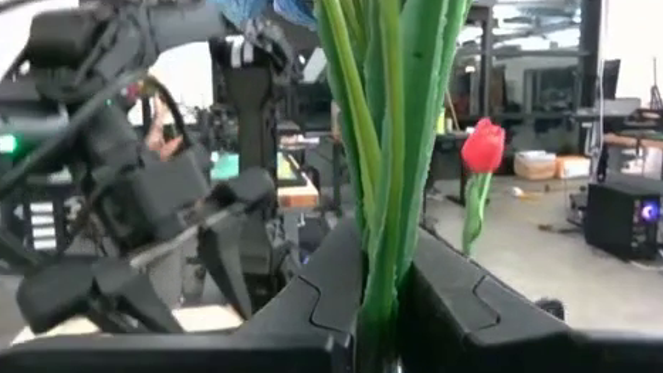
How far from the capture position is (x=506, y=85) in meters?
5.03

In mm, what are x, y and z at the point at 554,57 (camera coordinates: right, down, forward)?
(2417, -1399, 4882)

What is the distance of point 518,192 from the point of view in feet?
17.15

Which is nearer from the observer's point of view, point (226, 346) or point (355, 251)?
point (226, 346)

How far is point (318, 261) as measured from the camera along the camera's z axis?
8.1 cm

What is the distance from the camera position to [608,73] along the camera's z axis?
3748mm

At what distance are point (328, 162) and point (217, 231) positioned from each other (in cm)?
423.2

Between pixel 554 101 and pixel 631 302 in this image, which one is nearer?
pixel 631 302

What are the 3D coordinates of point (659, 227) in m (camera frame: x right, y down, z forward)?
(2.314, 0.291, 3.207)

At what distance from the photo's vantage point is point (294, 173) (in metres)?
1.96

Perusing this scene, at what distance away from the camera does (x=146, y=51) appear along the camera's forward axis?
37.3cm

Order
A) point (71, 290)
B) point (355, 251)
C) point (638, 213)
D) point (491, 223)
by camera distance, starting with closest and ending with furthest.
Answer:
point (355, 251) → point (71, 290) → point (638, 213) → point (491, 223)

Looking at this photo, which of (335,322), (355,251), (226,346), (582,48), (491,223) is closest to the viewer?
(226,346)

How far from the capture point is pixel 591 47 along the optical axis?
477.8cm

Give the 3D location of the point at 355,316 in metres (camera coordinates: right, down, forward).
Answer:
(0.003, 0.018, 0.065)

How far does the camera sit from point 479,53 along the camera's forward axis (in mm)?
5013

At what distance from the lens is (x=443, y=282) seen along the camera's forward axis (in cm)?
7.3

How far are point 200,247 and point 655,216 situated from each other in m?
3.59

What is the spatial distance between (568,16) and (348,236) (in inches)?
221.24

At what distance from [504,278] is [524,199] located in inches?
92.40

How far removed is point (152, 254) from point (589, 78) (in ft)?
18.03

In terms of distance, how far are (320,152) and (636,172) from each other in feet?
8.86

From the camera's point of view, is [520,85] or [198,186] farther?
[520,85]
